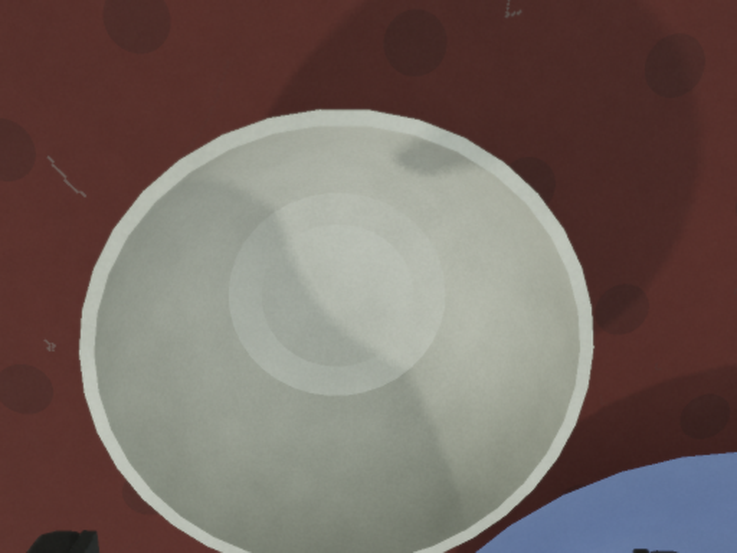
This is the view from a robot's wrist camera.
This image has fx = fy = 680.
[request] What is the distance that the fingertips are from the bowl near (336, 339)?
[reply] Around 0.089 m.
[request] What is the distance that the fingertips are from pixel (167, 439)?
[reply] Around 0.077 m.
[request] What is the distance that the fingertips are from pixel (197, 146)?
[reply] Around 0.113 m.
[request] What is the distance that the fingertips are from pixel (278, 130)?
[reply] Around 0.078 m.
